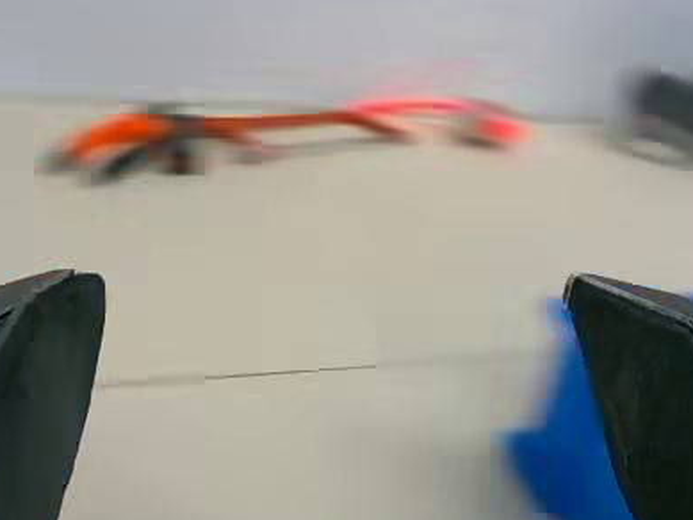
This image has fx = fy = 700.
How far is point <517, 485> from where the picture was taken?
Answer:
I'd estimate 25.4 centimetres.
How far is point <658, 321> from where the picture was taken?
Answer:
I'd estimate 8.0 centimetres.
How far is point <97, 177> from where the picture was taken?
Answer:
I'd estimate 45.2 centimetres.
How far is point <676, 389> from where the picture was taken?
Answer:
I'd estimate 7.6 centimetres.
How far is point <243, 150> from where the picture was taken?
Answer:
I'd estimate 52.7 centimetres.
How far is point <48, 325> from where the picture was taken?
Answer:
I'd estimate 7.8 centimetres.
